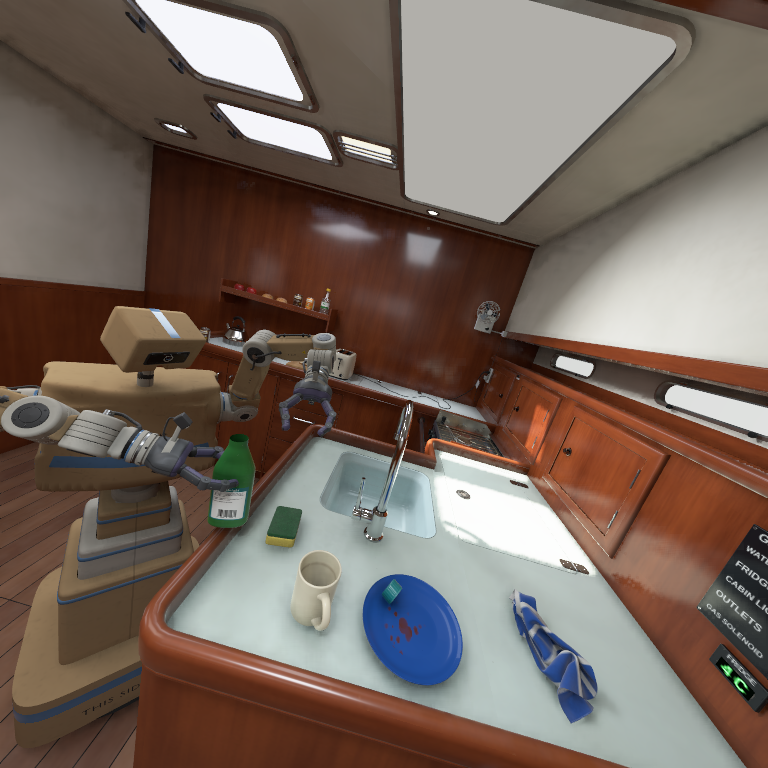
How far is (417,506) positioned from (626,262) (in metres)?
1.258

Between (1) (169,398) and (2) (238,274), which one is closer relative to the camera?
(1) (169,398)

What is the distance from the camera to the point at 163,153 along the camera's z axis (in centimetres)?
221.5

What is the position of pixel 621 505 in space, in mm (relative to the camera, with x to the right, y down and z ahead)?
(703, 359, 854)

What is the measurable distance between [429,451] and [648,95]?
128.9cm

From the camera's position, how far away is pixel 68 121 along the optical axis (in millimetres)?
1695

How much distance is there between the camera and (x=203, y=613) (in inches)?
19.64

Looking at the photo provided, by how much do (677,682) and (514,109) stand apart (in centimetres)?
157.5

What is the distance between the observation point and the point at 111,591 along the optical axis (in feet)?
2.918

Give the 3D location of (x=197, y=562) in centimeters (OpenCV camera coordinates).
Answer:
(-34.4, 32.9, 53.2)

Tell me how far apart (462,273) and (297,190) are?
141.0 cm

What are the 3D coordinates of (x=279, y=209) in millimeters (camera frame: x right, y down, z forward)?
(-810, -1353, 2238)

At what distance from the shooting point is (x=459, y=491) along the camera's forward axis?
1095mm

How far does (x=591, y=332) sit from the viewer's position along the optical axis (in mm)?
1229

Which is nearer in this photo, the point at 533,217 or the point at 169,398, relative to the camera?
the point at 169,398

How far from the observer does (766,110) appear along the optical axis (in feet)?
2.402

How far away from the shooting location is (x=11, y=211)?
157.0 cm

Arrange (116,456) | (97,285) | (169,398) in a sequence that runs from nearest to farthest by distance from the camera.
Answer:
(116,456), (169,398), (97,285)

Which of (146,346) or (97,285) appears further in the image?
(97,285)

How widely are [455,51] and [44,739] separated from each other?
7.534 feet

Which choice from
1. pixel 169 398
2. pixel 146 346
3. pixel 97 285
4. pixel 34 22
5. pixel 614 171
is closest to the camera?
pixel 146 346

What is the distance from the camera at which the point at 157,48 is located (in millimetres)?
1132

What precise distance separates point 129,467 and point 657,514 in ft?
4.796
